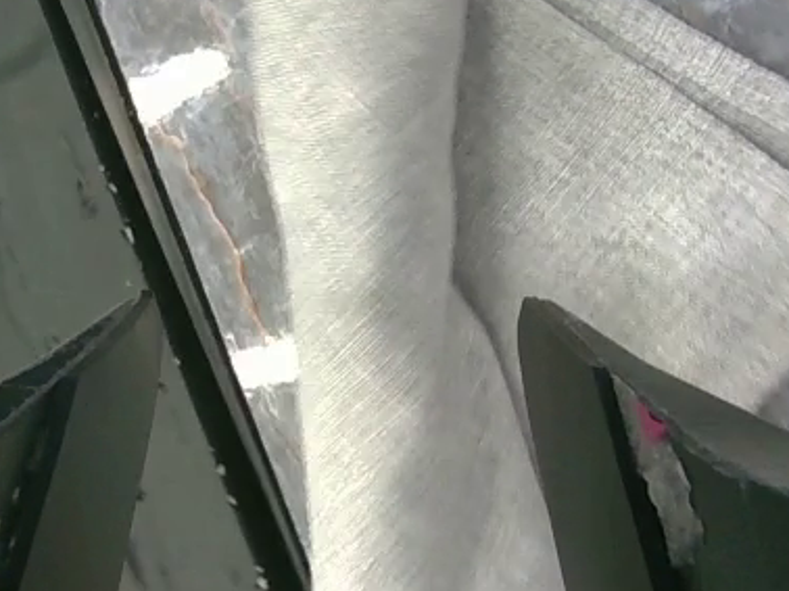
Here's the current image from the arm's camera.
How far does the beige-grey cloth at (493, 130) sit to either side of the jaws in cm? Roughly is fine. Answer: 4 cm right
Let me know the depth of the beige-grey cloth. [cm] Roughly is fine. Answer: roughly 21 cm
